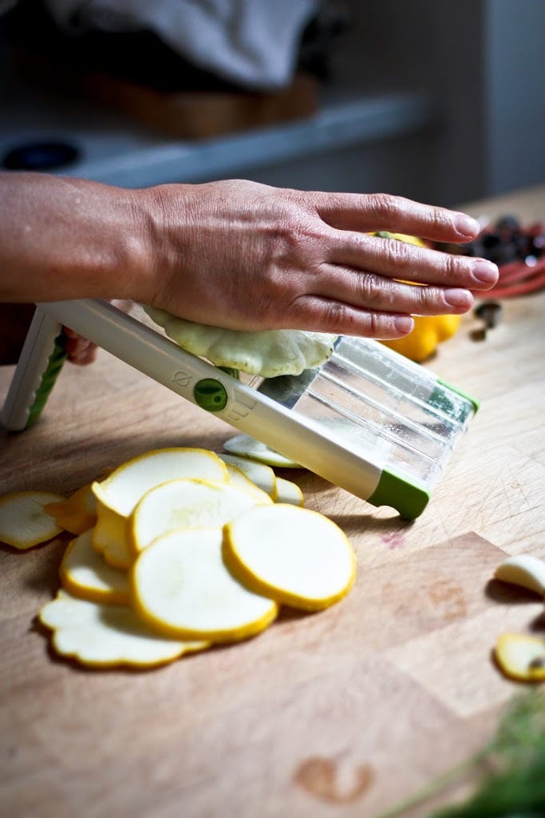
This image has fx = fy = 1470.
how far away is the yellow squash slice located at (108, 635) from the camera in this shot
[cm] 64.1 centimeters
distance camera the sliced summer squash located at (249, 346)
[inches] 28.6 inches
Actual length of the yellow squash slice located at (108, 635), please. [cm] 7.3 centimeters
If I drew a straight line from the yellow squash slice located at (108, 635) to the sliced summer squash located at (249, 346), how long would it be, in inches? 6.6 inches
